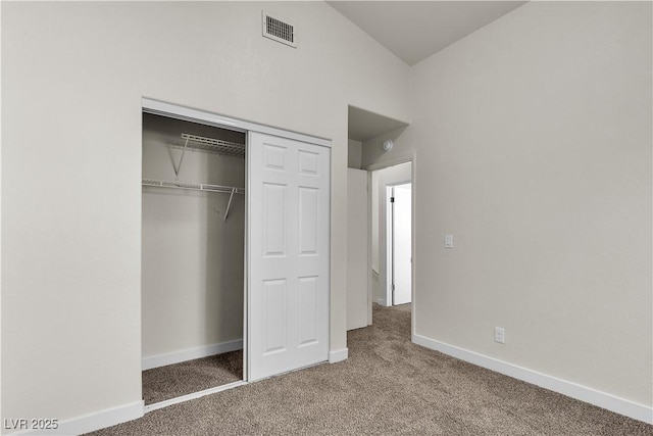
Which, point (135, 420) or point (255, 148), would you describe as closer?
point (135, 420)

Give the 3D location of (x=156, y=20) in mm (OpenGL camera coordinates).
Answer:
(-1102, 1277, -2172)

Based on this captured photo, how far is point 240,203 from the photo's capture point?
3.41 m

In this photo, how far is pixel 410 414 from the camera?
2125 mm

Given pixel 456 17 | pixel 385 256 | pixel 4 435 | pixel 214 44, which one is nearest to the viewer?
pixel 4 435

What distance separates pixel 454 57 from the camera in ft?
10.6

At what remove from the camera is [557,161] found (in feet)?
8.11

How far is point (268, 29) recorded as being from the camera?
2.67 m

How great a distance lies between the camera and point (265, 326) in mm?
2654

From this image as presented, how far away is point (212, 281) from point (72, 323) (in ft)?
4.55

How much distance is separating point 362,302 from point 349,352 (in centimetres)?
98

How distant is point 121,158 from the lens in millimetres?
2043

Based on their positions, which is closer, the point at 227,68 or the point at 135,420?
the point at 135,420

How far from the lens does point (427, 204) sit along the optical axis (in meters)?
3.47

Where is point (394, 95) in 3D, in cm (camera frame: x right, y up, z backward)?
(72, 129, -354)

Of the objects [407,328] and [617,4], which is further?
[407,328]

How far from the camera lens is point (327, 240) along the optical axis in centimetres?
302

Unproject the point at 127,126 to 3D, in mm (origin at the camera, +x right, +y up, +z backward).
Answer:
(-1228, 565, -2061)

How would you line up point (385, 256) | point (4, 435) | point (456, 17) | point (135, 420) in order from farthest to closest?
point (385, 256) > point (456, 17) > point (135, 420) > point (4, 435)

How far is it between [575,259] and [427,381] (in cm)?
140

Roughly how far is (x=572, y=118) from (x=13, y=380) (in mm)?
3783

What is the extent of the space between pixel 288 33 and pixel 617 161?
2.57m

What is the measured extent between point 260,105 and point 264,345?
188 centimetres
